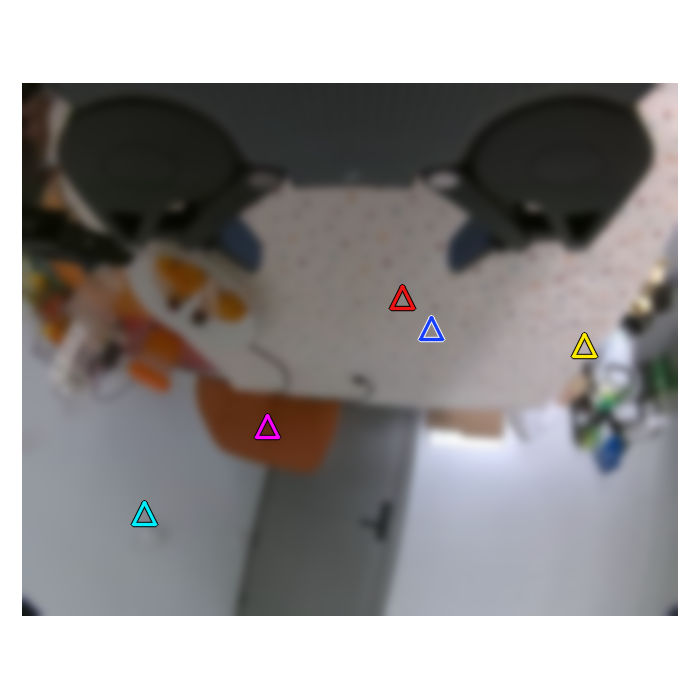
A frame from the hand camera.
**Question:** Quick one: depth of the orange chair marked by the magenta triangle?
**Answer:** Approximately 87.6 centimeters.

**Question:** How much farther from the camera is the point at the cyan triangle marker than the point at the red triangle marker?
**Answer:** Approximately 51.9 centimeters.

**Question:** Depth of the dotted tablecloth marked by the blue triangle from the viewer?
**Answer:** Approximately 36.6 centimeters.

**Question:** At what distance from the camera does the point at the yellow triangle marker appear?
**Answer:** Approximately 32.1 centimeters.

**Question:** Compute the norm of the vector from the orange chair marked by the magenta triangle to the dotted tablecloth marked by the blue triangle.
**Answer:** Approximately 67.7 centimeters.

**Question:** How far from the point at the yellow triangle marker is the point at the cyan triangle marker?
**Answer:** Approximately 141.0 centimeters.

